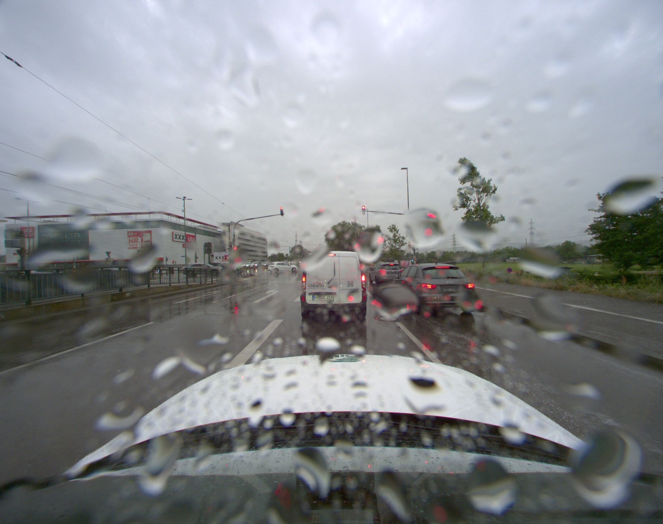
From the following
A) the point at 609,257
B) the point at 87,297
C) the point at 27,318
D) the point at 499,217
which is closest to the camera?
the point at 27,318

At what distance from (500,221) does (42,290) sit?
21.2 meters

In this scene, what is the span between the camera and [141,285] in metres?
10.8

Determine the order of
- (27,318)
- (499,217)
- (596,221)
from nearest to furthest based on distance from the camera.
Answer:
(27,318)
(499,217)
(596,221)

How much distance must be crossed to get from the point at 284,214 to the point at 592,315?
853 inches

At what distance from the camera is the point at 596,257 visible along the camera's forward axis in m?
34.7

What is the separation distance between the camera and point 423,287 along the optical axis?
6732 millimetres

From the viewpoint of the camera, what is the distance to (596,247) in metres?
33.6

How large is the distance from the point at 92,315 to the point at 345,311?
7.68 metres

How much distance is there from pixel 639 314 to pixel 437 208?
1811 centimetres

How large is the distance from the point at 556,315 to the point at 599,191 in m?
38.2

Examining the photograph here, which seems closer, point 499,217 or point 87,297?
point 87,297

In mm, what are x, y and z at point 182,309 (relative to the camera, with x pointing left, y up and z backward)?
(8379, -2665, -13542)

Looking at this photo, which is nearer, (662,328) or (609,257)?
(662,328)

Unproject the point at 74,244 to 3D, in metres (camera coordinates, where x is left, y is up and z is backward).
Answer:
(20.76, 1.23, -19.66)

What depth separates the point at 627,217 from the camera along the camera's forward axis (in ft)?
97.8

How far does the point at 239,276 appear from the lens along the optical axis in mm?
24594

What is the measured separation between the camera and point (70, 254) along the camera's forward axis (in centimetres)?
1957

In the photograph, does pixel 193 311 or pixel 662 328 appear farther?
pixel 193 311

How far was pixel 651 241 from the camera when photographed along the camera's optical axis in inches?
1079

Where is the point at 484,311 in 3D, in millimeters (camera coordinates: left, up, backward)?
(-3929, -1327, -6577)

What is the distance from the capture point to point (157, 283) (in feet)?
38.5

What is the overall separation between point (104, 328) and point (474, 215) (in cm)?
2080
